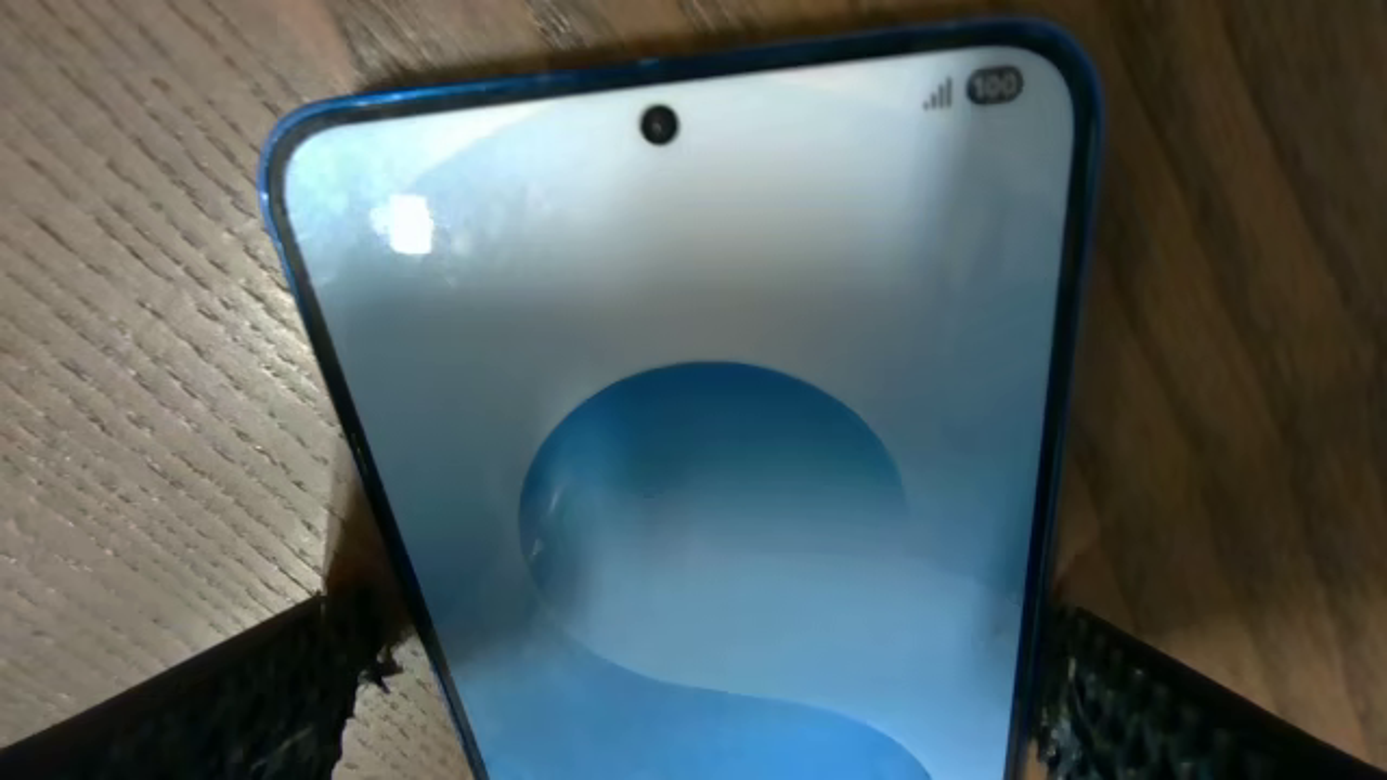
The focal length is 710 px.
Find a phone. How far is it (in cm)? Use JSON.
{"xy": [685, 280], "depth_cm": 7.1}
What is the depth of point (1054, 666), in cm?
9.0
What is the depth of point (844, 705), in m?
0.094
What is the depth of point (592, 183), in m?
0.068
